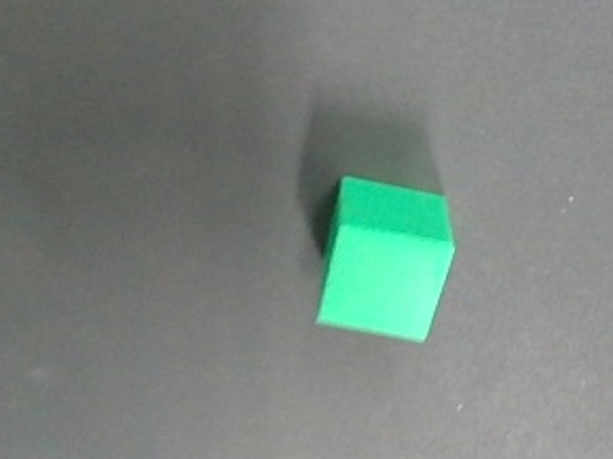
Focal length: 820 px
Question: What's the actual width across the green cube at (387, 259)?
Answer: Looks like 0.036 meters.

Question: The green cube at (387, 259) — depth?
Answer: The camera is 0.246 meters from the green cube at (387, 259).

